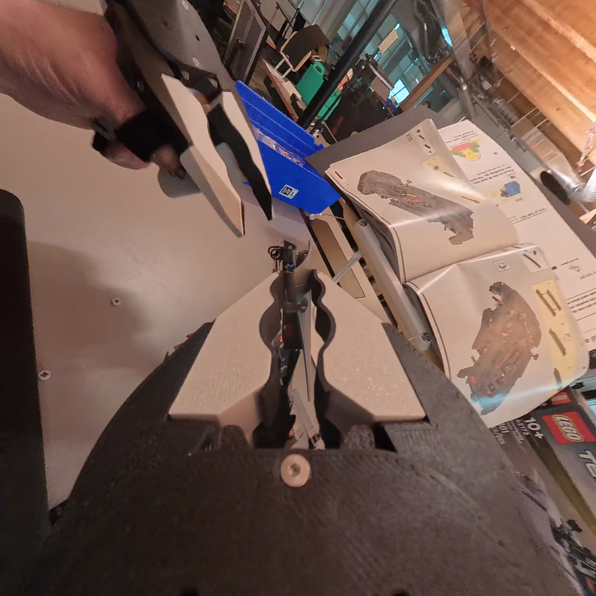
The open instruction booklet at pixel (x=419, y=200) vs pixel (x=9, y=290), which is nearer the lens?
Pixel (x=9, y=290) is closest.

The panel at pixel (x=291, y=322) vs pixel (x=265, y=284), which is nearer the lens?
Pixel (x=265, y=284) is closest.

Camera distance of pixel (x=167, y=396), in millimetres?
It's roughly 67 mm from the lens.

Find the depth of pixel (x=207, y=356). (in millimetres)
It's roughly 79 mm from the lens.

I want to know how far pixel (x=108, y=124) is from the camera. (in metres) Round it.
Estimated at 0.18 m.

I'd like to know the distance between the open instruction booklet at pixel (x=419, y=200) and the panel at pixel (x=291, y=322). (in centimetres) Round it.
About 34 cm apart.

